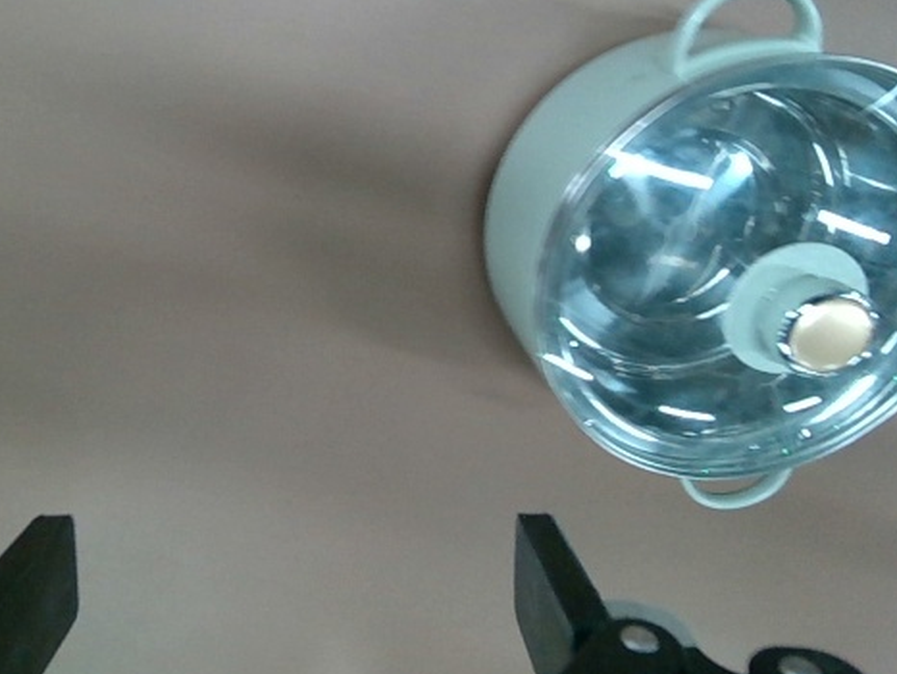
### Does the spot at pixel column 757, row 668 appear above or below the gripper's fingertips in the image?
Below.

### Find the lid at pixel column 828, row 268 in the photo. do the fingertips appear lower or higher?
Lower.

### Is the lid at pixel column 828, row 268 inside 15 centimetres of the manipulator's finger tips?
No.

